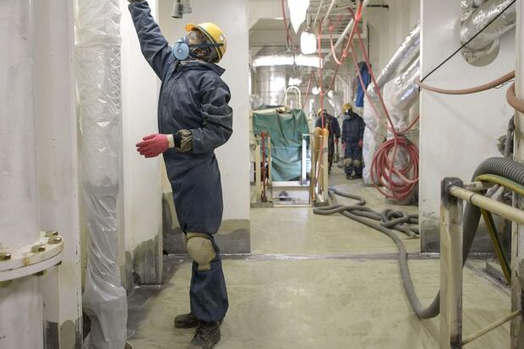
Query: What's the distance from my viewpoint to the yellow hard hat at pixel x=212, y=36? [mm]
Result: Roughly 2355 mm.
